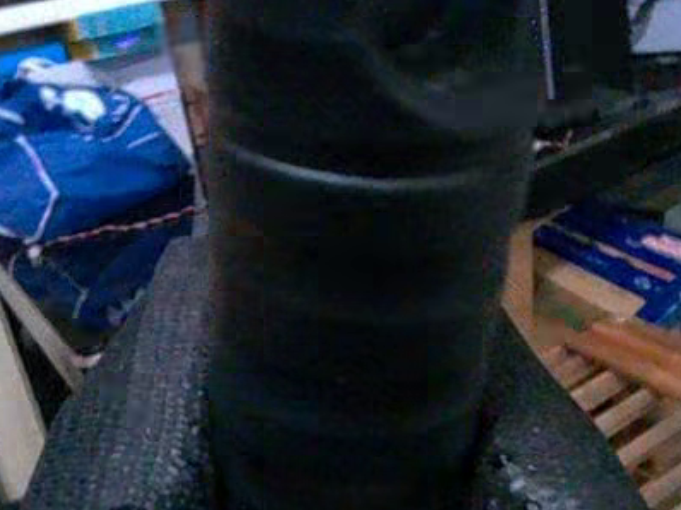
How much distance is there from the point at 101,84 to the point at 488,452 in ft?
3.526

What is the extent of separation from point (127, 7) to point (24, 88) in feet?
0.757

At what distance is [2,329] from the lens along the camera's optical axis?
1267 mm

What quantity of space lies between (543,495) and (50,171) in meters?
0.946

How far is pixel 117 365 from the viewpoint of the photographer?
65 millimetres

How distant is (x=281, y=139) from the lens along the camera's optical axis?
56mm

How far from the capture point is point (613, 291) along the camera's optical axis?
3.410ft

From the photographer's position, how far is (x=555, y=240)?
1157mm

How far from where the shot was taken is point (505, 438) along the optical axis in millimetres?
65

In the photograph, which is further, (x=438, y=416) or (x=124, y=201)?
(x=124, y=201)

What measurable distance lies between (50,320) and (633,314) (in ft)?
2.507

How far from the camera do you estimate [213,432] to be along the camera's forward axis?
0.063 meters

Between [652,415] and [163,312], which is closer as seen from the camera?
[163,312]

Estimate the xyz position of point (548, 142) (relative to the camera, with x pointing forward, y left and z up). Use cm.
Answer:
(92.9, -26.9, 14.8)

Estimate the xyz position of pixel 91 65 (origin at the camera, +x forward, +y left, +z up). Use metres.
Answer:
(1.123, 0.424, 0.322)

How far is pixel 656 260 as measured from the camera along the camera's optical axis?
108.2 cm

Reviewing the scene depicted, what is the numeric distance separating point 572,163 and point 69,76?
0.786m

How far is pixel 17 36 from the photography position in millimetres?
1080

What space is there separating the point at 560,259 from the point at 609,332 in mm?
224

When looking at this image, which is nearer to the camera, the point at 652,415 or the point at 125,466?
the point at 125,466

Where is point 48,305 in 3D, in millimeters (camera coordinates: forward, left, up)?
(711, 309, -54)
